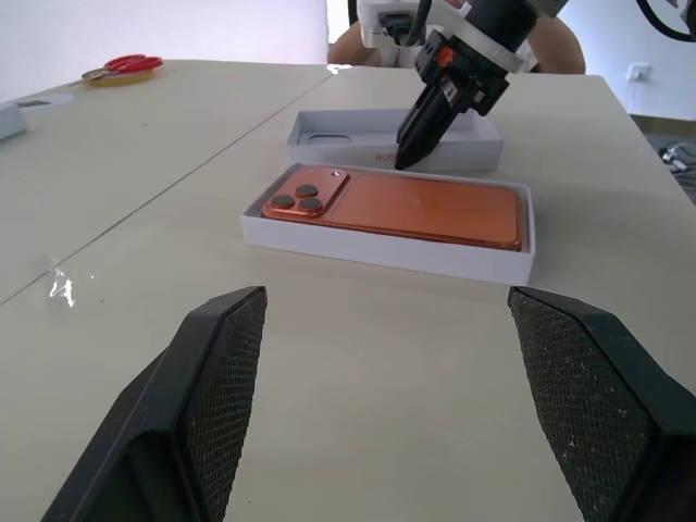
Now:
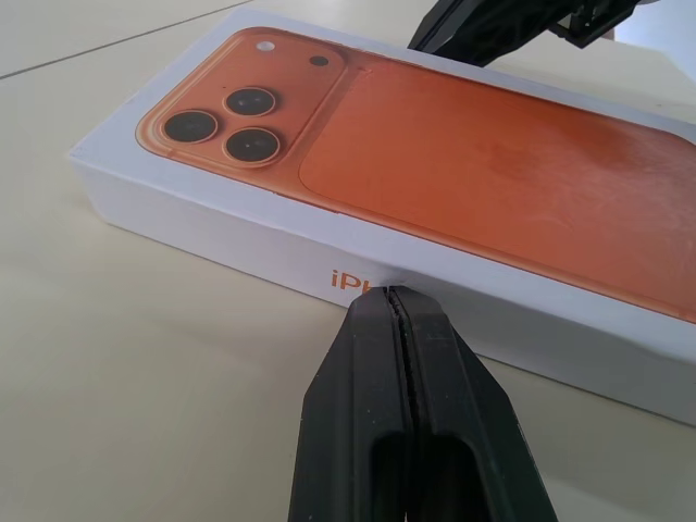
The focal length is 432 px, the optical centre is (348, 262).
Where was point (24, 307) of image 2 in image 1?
[234, 265]
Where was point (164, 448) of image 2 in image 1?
[304, 301]
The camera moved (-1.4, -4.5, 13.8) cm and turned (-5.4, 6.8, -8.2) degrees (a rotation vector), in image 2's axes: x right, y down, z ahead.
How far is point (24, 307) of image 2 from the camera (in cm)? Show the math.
In image 1: (234, 265)
Lens distortion: too large to triangulate
Estimated depth ≈ 10.6 cm
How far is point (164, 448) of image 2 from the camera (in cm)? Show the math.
In image 1: (304, 301)
Lens distortion: small
Corrected for the turn = (304, 301) rotated by (5.4, -6.8, 8.2) degrees = (249, 250)
Parallax in y = 250 - 448 = -198 px
Pixels from centre = 250 - 262 = -12 px
Depth = (focal length * move down - pixels from centre * move ahead) / parallax = (432 * (-4.5) - (-12) * 13.8) / (-198) = (-1944 - (-165.6)) / (-198) = -1778.4 / (-198) = 9.0 cm
